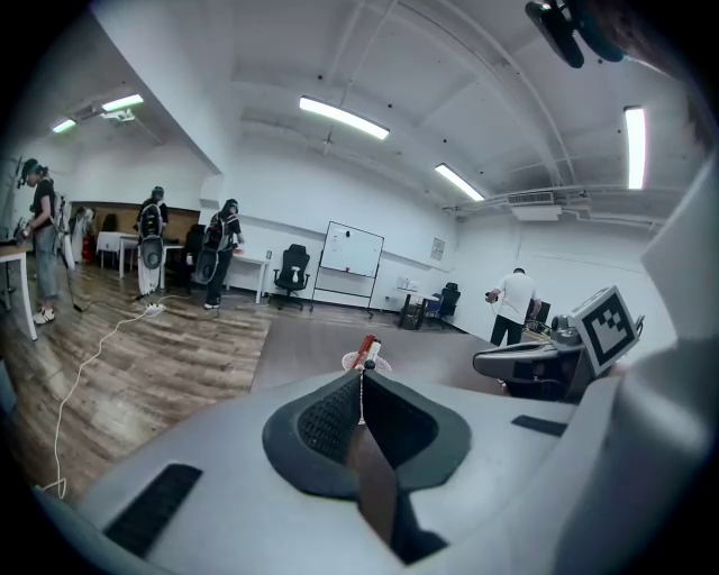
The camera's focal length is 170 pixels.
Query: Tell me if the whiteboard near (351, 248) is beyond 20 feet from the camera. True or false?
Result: False.
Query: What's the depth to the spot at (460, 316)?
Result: 13.1 feet.
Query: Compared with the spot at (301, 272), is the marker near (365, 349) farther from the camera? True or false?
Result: False.
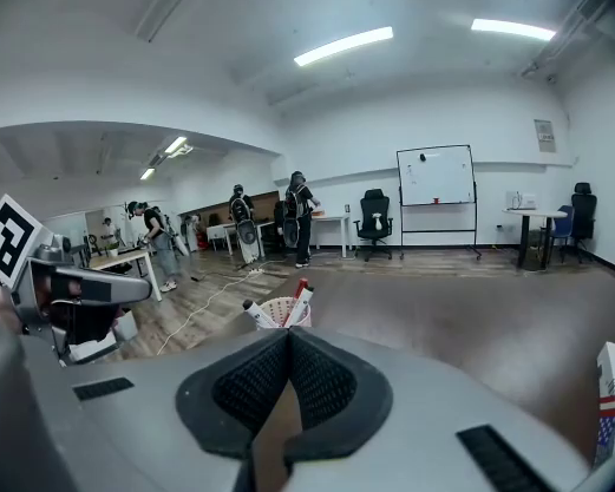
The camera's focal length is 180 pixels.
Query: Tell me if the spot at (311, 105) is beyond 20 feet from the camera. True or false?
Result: False.
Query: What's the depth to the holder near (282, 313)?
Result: 1.0 feet.
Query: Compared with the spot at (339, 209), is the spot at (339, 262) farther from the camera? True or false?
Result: False.
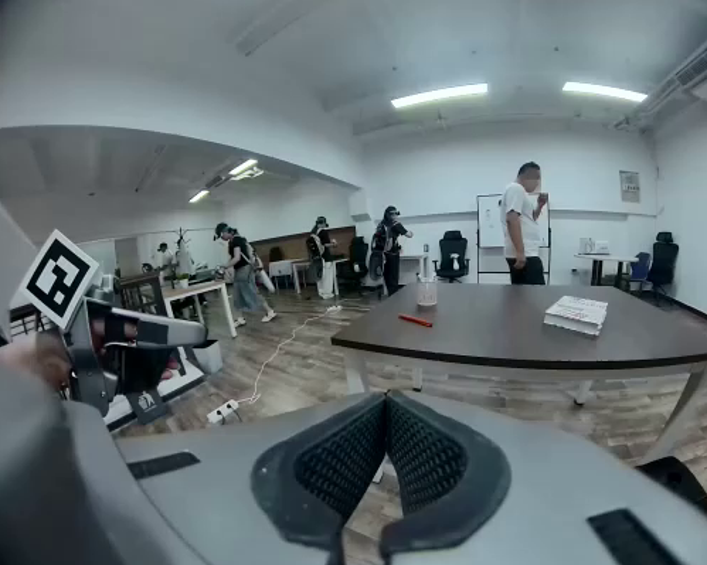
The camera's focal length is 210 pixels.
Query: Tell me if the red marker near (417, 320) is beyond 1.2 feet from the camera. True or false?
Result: True.
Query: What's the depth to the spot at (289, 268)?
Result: 17.2 feet.
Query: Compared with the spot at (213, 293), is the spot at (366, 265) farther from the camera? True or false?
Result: False.
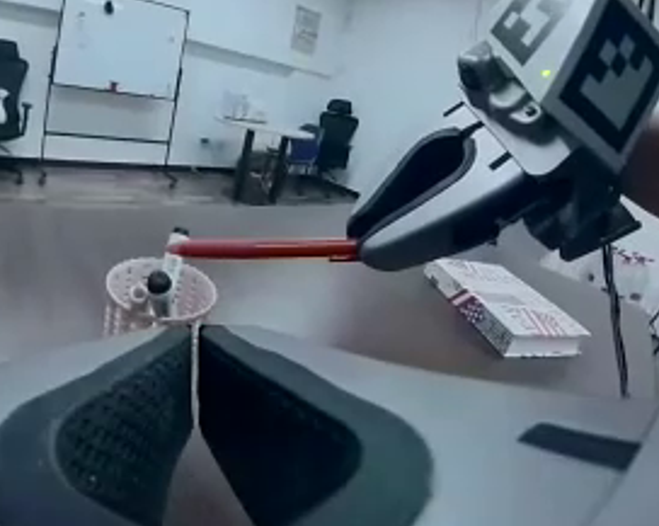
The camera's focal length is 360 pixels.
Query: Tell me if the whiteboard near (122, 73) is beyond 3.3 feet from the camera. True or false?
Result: True.
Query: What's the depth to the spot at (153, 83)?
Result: 9.0 feet.
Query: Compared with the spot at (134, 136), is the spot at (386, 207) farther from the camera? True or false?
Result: False.
